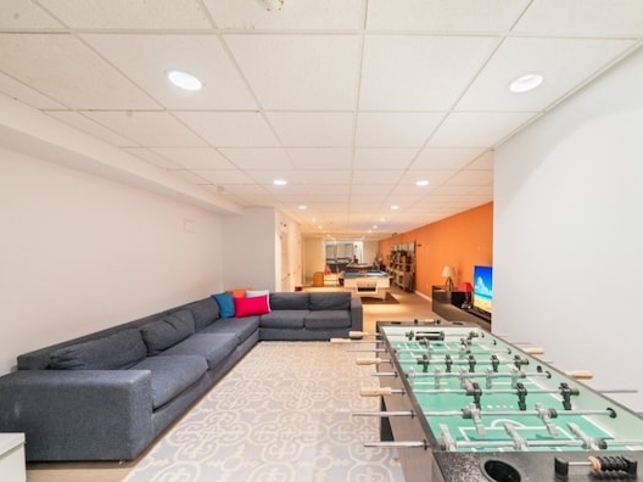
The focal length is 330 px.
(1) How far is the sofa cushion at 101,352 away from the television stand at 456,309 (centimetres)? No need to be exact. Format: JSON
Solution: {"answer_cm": 358}
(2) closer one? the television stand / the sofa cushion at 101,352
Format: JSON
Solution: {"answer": "sofa cushion"}
